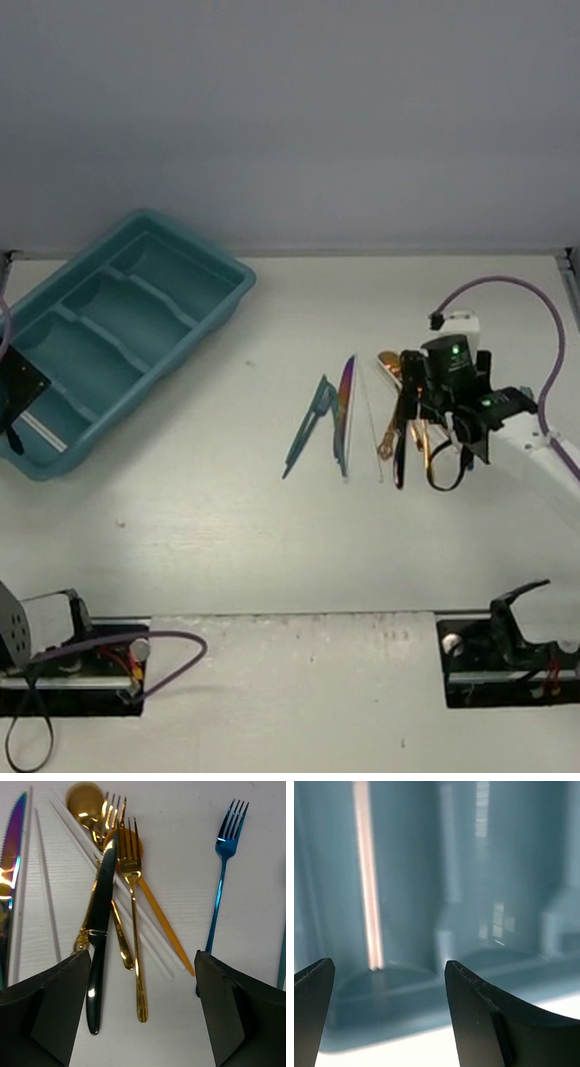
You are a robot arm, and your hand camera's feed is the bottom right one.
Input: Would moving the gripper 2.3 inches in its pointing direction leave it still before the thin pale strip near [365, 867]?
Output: Yes.
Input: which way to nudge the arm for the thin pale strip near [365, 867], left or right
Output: Left.
